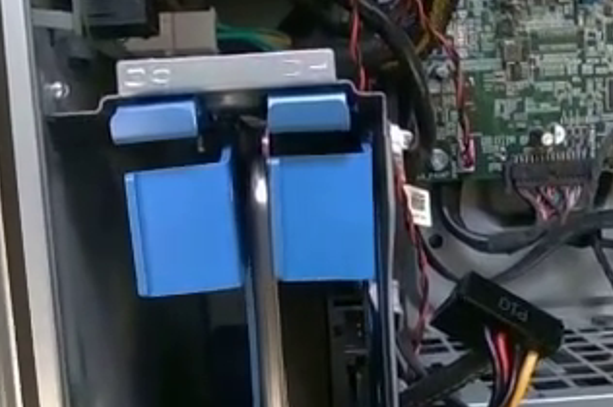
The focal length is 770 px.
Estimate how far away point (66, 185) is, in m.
0.16
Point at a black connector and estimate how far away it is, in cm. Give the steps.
Position in the image: (480, 305)
Endpoints: (449, 297), (551, 353)
Size in pixels = sqrt((551 - 449)^2 + (353 - 297)^2) = 116 px
Physical size: about 2.3 cm
Depth = focal length * physical size / size in pixels = 770 * 2.3 / 116 = 15.3 cm
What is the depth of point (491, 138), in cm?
29.1
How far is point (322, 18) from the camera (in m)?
0.28
